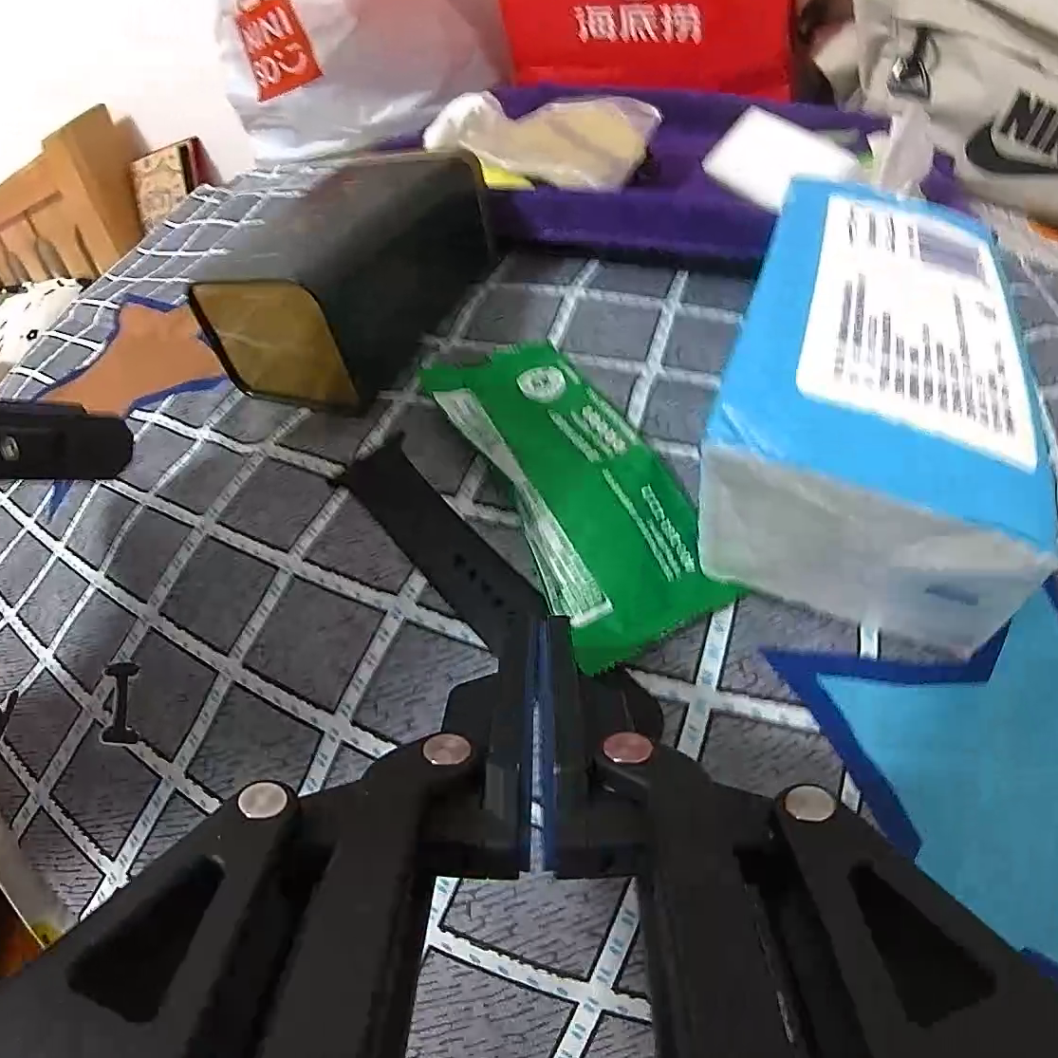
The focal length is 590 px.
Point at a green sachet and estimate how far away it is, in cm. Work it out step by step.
Location: (590, 502)
Edges: (519, 518), (648, 443)
Size in pixels = √((648 − 519)² + (518 − 443)²) = 149 px
Actual size ≈ 4.6 cm
Depth = focal length × actual size ÷ size in pixels = 590 × 4.6 ÷ 149 = 18.2 cm
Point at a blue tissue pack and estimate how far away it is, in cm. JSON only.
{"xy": [884, 407], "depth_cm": 11.2}
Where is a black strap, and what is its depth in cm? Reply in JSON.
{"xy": [448, 540], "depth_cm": 17.3}
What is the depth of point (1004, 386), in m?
0.11
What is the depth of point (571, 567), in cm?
15.4
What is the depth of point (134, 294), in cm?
33.2
